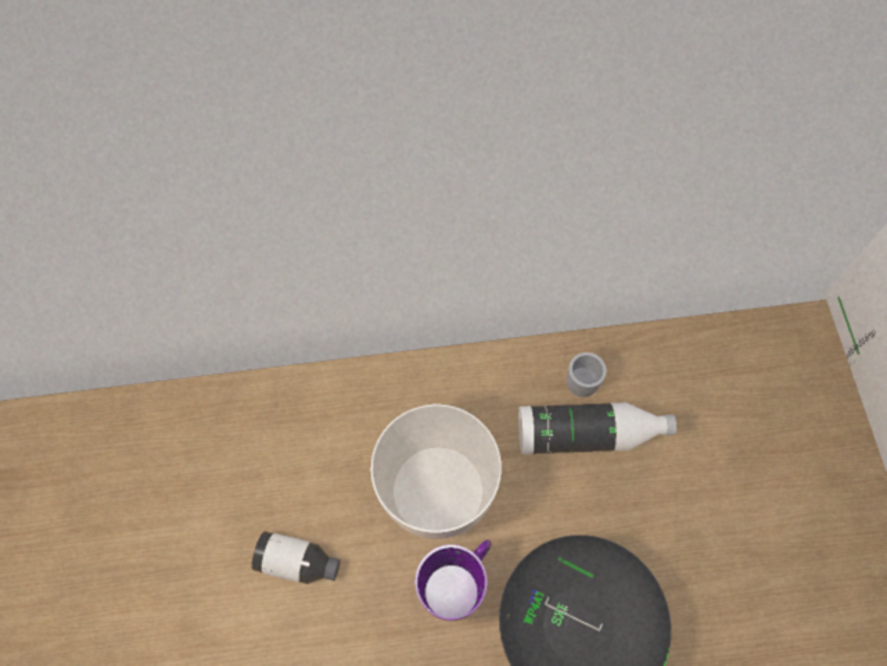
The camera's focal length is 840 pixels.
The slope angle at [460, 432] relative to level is 82 degrees.
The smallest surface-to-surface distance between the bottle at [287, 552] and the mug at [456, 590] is 11.8 cm.
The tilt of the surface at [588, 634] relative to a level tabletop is 0 degrees.
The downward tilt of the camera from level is 66 degrees.
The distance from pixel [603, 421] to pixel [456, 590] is 31.4 cm.
